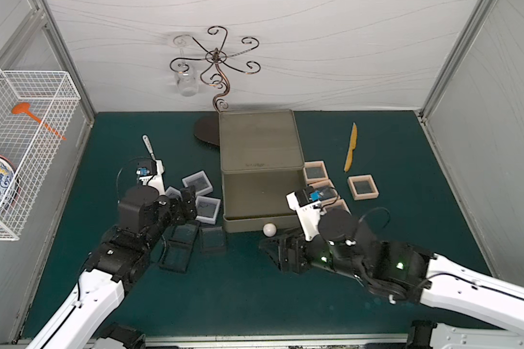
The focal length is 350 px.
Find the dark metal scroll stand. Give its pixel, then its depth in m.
(213, 75), 0.860 m
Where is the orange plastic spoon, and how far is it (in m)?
(22, 108), 0.805 m
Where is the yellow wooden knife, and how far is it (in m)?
(354, 131), 1.193 m
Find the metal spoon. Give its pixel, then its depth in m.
(146, 139), 1.160 m
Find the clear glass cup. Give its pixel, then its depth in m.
(187, 87), 1.055 m
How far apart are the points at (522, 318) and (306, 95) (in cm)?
87.9
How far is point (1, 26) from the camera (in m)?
0.818
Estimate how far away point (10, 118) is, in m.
0.781
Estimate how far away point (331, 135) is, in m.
1.174
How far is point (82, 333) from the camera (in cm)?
47.6
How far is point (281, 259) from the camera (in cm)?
62.8
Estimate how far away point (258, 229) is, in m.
0.774
